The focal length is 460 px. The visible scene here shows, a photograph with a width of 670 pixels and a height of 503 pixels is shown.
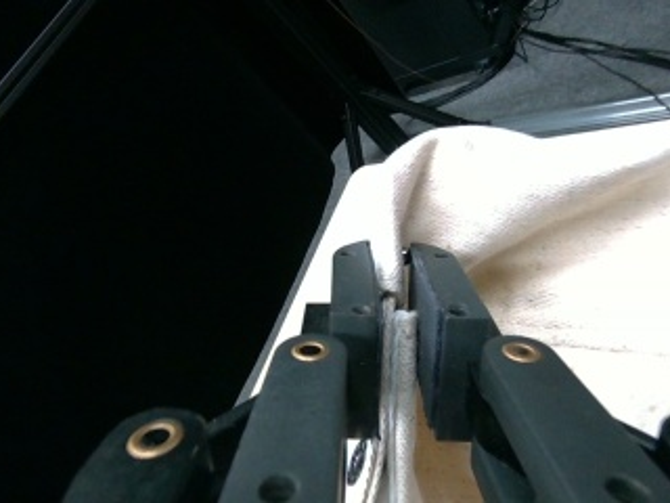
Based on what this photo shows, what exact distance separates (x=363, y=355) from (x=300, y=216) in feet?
4.660

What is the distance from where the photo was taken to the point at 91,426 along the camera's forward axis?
1094 millimetres

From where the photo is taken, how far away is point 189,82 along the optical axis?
1.216 metres

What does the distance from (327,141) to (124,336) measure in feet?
2.922

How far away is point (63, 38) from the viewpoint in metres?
1.002

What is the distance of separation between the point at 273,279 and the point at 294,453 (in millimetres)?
1382

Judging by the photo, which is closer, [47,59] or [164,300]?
[47,59]

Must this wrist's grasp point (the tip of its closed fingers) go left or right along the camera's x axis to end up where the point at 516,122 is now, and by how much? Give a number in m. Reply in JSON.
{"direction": "right", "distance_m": 0.574}

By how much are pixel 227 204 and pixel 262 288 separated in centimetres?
27.4

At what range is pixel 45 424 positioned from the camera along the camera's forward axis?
1.036 metres

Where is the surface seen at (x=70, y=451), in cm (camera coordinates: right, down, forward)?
(-61.2, 46.4, 106.9)

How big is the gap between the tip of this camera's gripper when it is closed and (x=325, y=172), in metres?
1.483

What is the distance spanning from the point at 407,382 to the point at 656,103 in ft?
4.495

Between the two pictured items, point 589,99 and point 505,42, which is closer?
point 589,99

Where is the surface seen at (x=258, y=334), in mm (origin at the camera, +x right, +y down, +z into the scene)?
(-230, 251, 1390)

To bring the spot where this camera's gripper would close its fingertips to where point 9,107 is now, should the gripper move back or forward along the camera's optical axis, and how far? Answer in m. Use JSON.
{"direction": "forward", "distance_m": 0.847}

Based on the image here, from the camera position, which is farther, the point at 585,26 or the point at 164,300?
the point at 585,26

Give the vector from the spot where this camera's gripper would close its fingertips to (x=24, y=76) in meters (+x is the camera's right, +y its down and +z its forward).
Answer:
(-0.660, -0.371, 0.853)

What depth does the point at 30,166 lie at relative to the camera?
3.261ft

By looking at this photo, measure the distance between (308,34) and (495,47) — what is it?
2.193ft

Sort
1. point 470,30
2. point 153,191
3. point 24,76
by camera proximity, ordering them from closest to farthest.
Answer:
point 24,76, point 153,191, point 470,30

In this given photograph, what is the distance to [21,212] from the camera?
98.9 cm

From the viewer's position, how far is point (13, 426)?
3.282 feet

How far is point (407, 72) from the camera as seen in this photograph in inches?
68.44

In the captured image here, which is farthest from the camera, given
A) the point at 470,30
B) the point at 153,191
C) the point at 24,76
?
the point at 470,30

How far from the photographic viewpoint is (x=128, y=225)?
1.132 metres

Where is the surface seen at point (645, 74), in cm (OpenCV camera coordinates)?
(84.7, -48.2, 120.0)
